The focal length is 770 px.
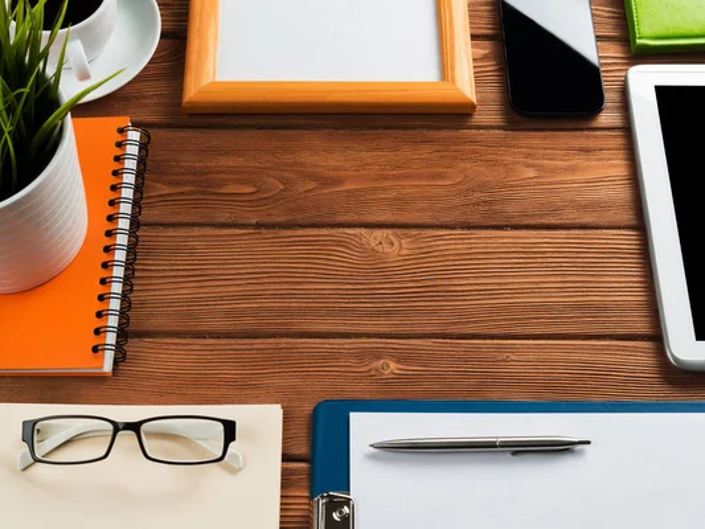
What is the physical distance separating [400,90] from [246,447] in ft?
1.30

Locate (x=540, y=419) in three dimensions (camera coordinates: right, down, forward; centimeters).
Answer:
(17, 14, 68)

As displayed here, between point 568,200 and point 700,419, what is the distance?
0.81ft

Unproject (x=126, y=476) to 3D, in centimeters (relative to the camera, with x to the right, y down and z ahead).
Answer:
(-19, 18, 65)

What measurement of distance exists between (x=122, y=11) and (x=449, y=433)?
583 mm

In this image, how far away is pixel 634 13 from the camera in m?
0.85

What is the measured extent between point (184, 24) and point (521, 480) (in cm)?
60

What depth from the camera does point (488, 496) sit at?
0.65 metres

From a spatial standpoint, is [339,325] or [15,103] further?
[339,325]

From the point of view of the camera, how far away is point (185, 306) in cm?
73

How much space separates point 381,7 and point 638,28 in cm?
29

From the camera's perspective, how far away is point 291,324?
2.37ft

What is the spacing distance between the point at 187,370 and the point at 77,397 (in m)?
0.10

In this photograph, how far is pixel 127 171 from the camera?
0.78 m

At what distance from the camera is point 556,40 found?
84 centimetres

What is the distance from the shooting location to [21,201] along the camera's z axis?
0.61 m

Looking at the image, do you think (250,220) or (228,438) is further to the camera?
(250,220)

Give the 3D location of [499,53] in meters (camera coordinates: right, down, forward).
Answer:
(0.16, -0.24, 0.85)

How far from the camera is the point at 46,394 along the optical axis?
2.26 feet

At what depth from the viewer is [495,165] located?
2.61ft

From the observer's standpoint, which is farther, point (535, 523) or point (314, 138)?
point (314, 138)
